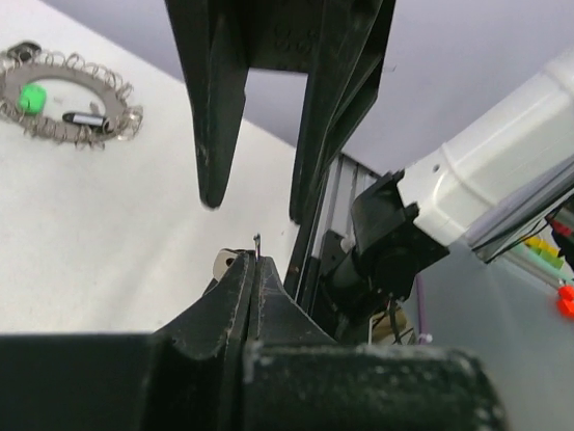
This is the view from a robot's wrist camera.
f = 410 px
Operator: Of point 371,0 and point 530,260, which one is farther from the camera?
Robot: point 530,260
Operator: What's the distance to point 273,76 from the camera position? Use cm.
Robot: 61.9
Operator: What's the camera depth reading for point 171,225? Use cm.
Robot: 40.7
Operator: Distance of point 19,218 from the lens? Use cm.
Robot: 33.0
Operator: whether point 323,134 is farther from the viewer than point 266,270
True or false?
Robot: true
